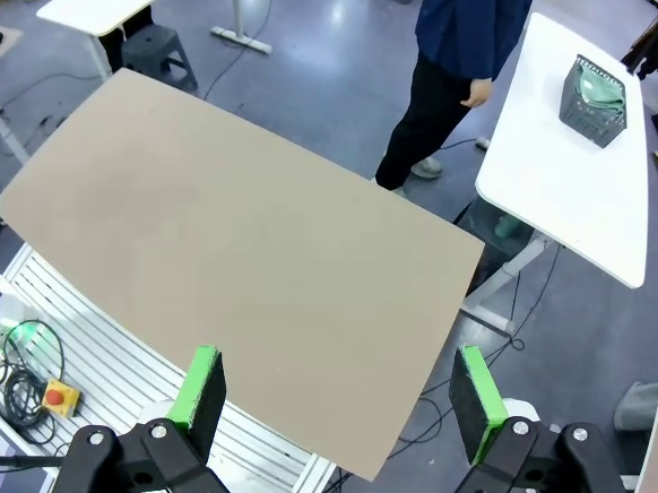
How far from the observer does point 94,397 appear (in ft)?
2.75

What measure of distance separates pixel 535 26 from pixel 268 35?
1782 millimetres

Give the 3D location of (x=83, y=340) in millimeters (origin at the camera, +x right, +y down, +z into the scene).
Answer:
(-622, 238, 891)

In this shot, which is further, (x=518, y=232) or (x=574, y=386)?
(x=574, y=386)

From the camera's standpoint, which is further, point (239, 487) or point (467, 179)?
point (467, 179)

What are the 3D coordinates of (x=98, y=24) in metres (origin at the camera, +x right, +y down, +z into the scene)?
(-0.881, -0.857, 1.237)

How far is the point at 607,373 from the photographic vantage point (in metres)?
1.70

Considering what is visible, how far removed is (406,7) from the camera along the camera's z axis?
9.340 feet

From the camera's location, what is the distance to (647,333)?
179.9 centimetres

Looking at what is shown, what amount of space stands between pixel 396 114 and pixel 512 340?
4.582ft

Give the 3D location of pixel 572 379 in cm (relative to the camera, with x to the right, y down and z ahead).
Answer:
(118.6, 64.3, 167.9)

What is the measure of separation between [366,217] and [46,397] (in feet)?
2.82

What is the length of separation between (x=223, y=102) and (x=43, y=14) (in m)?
1.17

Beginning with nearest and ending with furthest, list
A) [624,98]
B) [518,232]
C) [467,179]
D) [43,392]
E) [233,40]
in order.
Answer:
[43,392] → [624,98] → [518,232] → [467,179] → [233,40]

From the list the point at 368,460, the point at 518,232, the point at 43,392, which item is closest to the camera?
the point at 368,460

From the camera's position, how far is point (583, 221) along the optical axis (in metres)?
1.01

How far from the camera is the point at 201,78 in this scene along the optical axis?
2.32 meters

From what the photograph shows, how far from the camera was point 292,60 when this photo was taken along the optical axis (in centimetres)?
243.5

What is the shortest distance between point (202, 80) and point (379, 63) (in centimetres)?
112.8

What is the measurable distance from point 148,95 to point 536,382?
1.94m

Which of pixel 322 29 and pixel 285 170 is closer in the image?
pixel 285 170

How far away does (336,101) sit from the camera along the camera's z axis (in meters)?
2.29

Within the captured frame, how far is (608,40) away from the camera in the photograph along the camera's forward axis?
3.12 m
